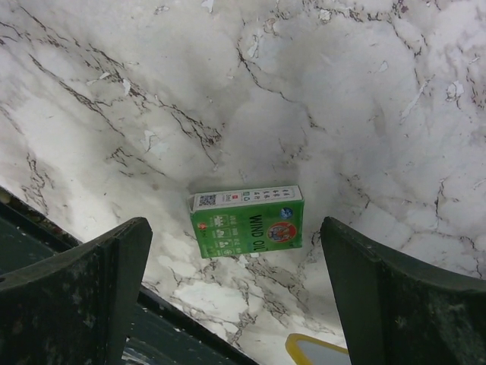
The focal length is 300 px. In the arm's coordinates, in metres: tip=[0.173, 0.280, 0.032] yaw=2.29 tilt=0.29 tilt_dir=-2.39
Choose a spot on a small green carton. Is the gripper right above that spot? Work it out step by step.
Small green carton: pixel (237, 222)
Going straight down, the gripper lands at: (233, 223)
Offset right in the image ≈ 0.002 m
Offset up in the image ≈ 0.002 m
Image right, in the arm's axes = (cos(yaw), sin(yaw)) = (cos(2.29), sin(2.29)) = (-0.659, 0.752)
Image up, in the arm's axes = (-sin(yaw), cos(yaw)) = (-0.752, -0.659)
Move = offset right × image right + offset up × image up = 0.002 × (-0.659, 0.752) + 0.002 × (-0.752, -0.659) = (-0.003, 0.000) m
New position = tip + move = (0.173, 0.280) + (-0.003, 0.000) = (0.170, 0.280) m
Distance to move = √((-0.003)² + 0.000²) = 0.003 m
Lined up (within 0.02 m)? 0.003 < 0.02, so yes
